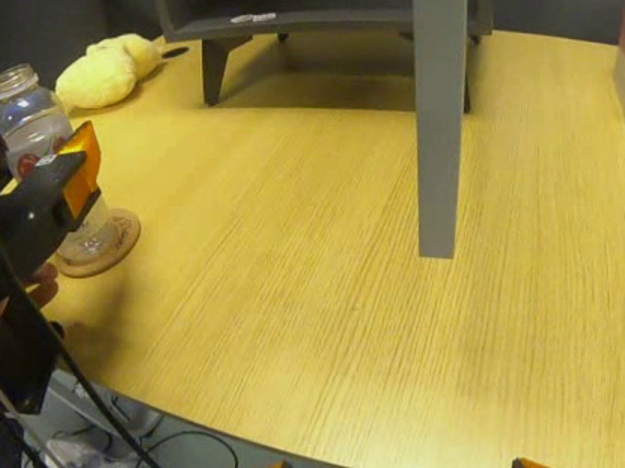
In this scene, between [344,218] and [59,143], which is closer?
[59,143]

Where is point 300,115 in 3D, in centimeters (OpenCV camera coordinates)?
(-1.7, -15.4, 53.5)

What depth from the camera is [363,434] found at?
258 millimetres

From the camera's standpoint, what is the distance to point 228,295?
354mm

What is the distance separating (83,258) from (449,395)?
328mm

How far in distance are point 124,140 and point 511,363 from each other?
1.709 ft

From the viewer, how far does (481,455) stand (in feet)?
0.763

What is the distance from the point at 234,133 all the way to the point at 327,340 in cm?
31.5

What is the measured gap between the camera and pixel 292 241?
0.384 meters

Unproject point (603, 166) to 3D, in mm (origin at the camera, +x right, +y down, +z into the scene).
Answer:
(278, -79, 399)

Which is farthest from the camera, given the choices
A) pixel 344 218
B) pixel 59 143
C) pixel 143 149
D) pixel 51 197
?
pixel 143 149

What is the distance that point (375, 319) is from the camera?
31.6 cm

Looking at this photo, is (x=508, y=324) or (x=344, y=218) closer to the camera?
(x=508, y=324)

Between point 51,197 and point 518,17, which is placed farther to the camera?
point 518,17

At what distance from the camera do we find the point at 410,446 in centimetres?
24.6

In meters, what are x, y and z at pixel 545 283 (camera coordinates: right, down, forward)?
(0.166, 0.040, 0.312)

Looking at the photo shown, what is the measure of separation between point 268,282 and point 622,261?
0.898 feet

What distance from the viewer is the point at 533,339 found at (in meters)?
0.281

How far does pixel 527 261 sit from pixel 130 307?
311 mm

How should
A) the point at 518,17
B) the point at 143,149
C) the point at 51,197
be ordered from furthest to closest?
the point at 518,17, the point at 143,149, the point at 51,197

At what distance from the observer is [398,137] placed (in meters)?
0.471

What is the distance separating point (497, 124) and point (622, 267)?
235 mm

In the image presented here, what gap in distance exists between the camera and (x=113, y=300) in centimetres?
37.0
